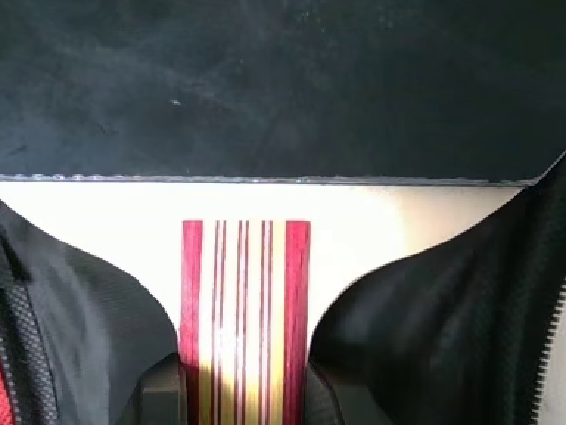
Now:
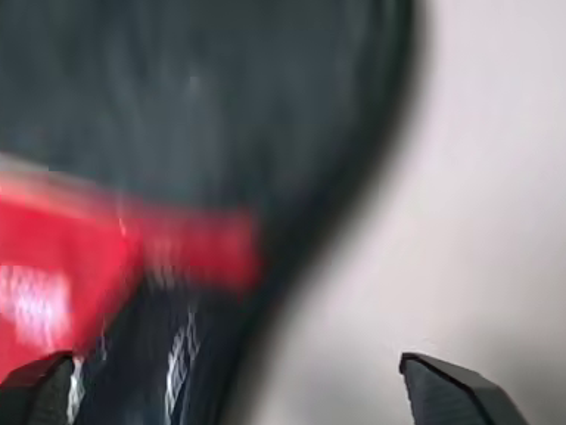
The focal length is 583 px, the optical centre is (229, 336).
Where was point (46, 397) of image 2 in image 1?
on the gripper
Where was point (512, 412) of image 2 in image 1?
on the gripper
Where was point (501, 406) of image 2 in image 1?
on the gripper
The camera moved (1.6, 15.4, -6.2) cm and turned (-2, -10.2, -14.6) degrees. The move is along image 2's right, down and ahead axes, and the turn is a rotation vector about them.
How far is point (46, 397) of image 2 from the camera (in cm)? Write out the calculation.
In image 1: it moves with the camera, so can't triangulate
Estimated depth ~ 10.6 cm
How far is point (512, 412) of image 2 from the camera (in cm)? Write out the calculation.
In image 1: it moves with the camera, so can't triangulate
Estimated depth ~ 9.8 cm
